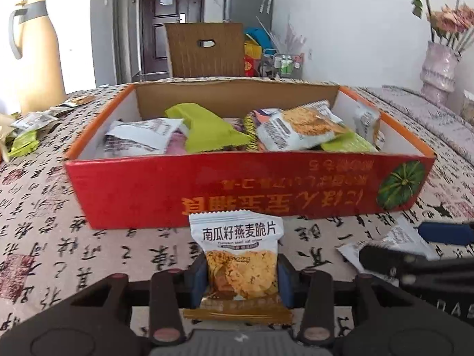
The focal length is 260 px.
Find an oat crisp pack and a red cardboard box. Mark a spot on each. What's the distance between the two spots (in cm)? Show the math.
Oat crisp pack: at (238, 243), depth ≈ 14.0 cm
Red cardboard box: at (144, 190), depth ≈ 17.4 cm
Offset across the image ≈ 7.4 cm
Depth offset = 17.4 - 14.0 = 3.4 cm
Total distance = √(offset across the image² + depth offset²) = √(7.4² + 3.4²) = 8.1 cm
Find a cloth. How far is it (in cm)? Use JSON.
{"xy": [36, 251], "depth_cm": 16.7}
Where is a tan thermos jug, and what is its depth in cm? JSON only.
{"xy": [47, 74], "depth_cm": 42.5}
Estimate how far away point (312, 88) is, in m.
0.361
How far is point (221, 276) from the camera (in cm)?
13.0
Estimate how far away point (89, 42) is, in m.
1.899
